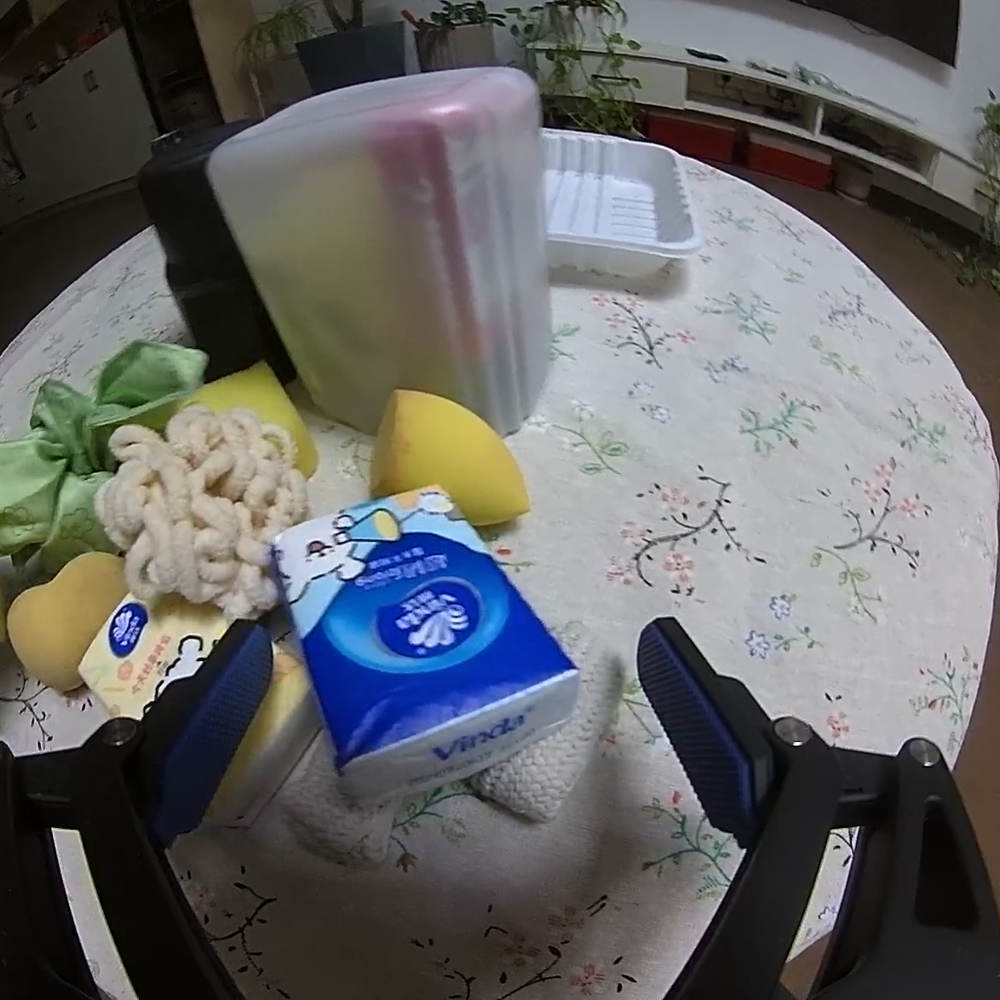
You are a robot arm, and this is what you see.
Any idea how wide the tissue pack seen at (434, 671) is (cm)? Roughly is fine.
Maybe 5 centimeters.
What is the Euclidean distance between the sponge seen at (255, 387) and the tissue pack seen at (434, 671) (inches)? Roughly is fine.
Estimated: 6 inches.
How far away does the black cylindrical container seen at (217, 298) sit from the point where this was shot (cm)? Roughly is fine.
Approximately 20 centimeters.
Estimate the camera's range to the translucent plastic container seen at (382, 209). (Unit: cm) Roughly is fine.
About 13 centimeters from the camera.
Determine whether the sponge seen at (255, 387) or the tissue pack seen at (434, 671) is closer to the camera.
The tissue pack is in front.
